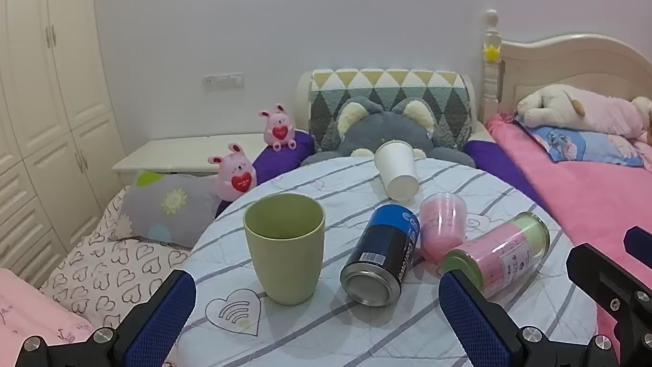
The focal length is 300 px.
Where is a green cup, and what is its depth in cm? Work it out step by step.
Location: (283, 225)
Edge pixels: (284, 193), (284, 304)
Size in pixels = 304 - 193 = 111 px
True size ≈ 11.7 cm
Depth = focal length · true size / size in pixels = 300 · 11.7 / 111 = 31.6 cm
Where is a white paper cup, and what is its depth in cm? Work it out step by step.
Location: (394, 160)
Edge pixels: (380, 174), (415, 168)
Size in pixels = √((415 - 380)² + (174 - 168)²) = 36 px
True size ≈ 5.7 cm
Depth = focal length · true size / size in pixels = 300 · 5.7 / 36 = 47.5 cm
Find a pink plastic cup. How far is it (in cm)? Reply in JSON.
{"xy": [442, 212], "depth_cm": 32.7}
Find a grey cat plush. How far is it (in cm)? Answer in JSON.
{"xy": [365, 127], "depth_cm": 102.7}
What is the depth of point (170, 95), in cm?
151.5
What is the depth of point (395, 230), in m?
0.307
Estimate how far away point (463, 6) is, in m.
0.974
